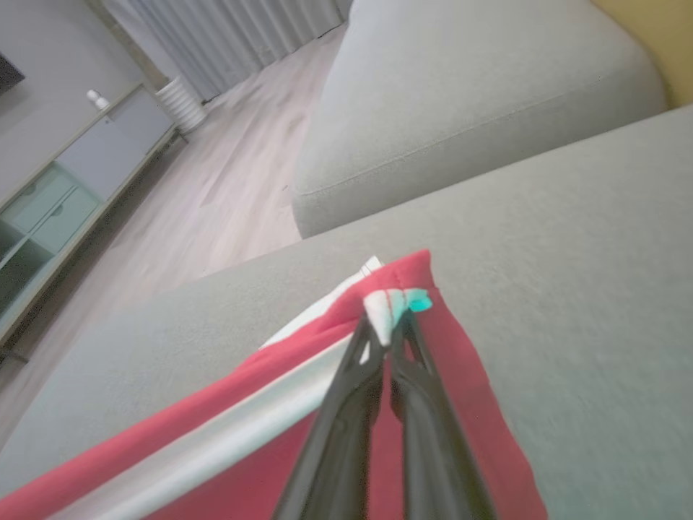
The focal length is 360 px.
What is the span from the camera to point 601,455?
0.463ft

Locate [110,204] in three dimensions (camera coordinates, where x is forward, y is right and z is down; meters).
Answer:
(2.344, -1.449, -0.335)

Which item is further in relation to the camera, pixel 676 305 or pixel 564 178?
pixel 564 178

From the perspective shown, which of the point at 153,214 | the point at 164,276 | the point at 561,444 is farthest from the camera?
the point at 153,214

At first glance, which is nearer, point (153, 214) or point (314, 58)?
point (153, 214)

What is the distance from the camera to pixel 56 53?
8.703ft

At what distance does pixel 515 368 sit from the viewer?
0.609 ft

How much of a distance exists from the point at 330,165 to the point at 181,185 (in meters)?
2.040

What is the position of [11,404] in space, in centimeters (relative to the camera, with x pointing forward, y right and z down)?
(157.2, -145.2, 62.6)

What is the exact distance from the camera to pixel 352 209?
1.873 feet

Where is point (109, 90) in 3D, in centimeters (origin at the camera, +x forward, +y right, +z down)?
(296.4, -181.6, -129.8)

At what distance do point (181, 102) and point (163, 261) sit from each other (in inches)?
83.04

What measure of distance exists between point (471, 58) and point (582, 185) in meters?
0.392

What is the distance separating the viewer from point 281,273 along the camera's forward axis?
0.382 meters

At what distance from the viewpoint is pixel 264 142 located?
2072 millimetres

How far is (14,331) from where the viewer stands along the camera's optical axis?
6.422 ft

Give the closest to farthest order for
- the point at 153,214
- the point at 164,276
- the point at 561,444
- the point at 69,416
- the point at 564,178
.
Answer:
the point at 561,444 < the point at 564,178 < the point at 69,416 < the point at 164,276 < the point at 153,214

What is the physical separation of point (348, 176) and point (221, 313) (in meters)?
0.289

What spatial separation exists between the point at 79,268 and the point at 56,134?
0.925 meters

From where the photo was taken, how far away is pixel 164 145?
300.9cm

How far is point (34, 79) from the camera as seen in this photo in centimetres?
246.1

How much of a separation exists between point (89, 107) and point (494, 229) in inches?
132.09

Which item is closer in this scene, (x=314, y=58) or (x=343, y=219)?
(x=343, y=219)
